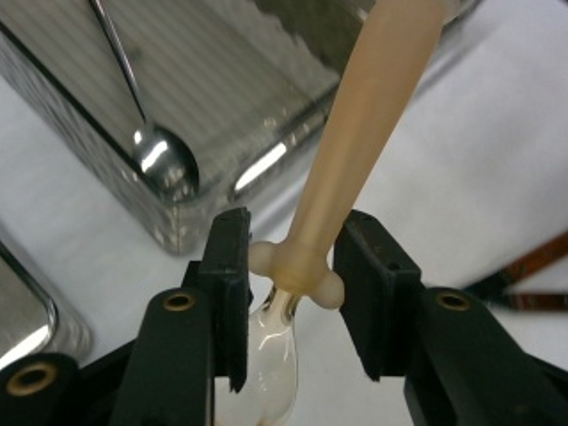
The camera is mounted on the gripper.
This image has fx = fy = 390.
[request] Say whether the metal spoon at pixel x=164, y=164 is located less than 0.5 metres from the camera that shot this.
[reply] Yep.
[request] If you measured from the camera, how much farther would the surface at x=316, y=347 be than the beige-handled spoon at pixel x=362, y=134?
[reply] 0.134 metres.
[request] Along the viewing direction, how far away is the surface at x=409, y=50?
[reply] 0.078 metres.
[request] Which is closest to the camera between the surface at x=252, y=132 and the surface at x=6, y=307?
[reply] The surface at x=6, y=307.
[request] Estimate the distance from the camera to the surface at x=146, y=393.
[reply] 0.048 metres.
